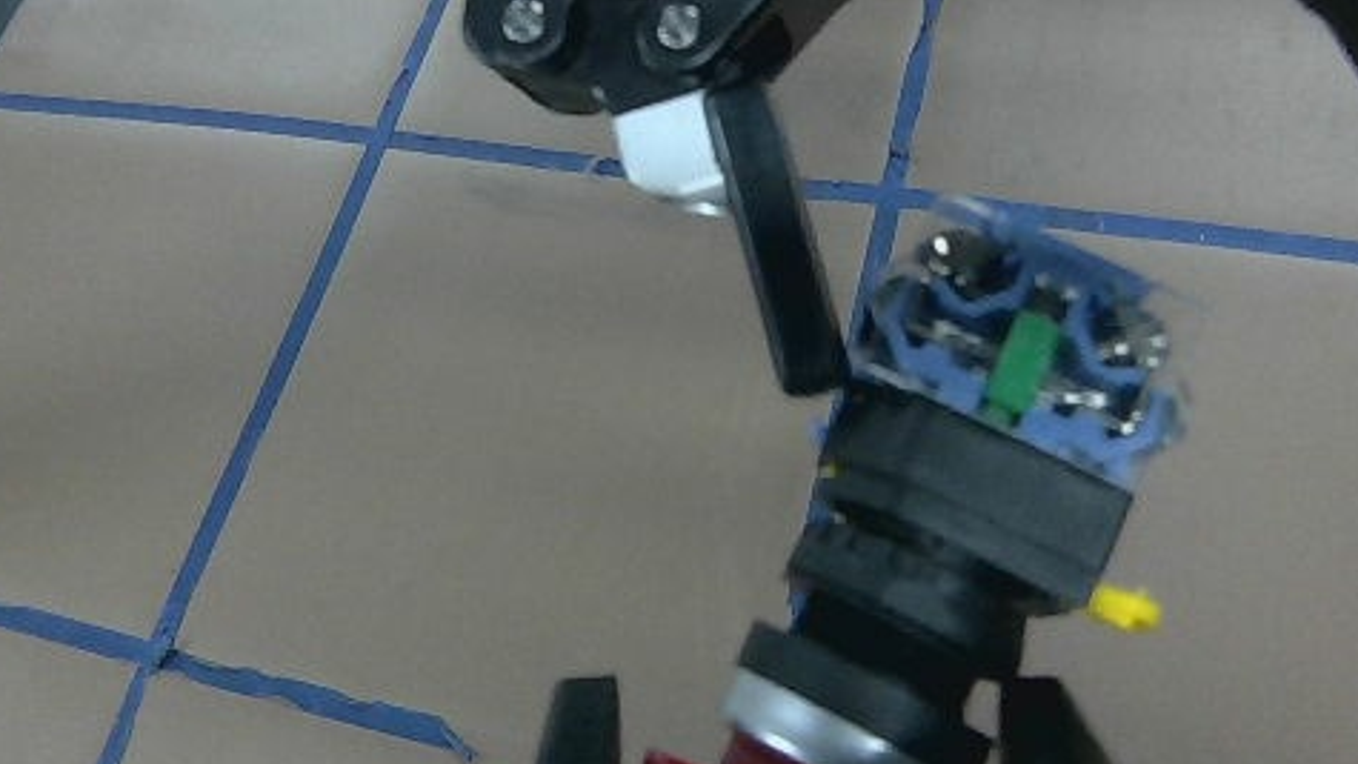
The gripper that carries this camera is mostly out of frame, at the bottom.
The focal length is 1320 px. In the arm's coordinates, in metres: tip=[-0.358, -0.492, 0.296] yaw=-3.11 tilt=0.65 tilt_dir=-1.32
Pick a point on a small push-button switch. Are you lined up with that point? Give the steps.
Small push-button switch: pixel (964, 513)
Spot straight below the gripper: (802, 751)
Error right in the image ≈ 0.022 m
Error up in the image ≈ 0.020 m
Image right, in the arm's axes = (cos(yaw), sin(yaw)) = (cos(-3.11), sin(-3.11)) = (-1.000, -0.032)
Image up, in the arm's axes = (-sin(yaw), cos(yaw)) = (0.032, -1.000)
Move = error right * image right + error up * image up = 0.022 * (-1.000, -0.032) + 0.020 * (0.032, -1.000) = (-0.021, -0.021) m
Goal = tip + move = (-0.358, -0.492) + (-0.021, -0.021) = (-0.379, -0.513) m
Length of the move = sqrt((-0.021)^2 + (-0.021)^2) = 0.030 m
Lined up (within 0.02 m)? 0.030 >= 0.02, so no
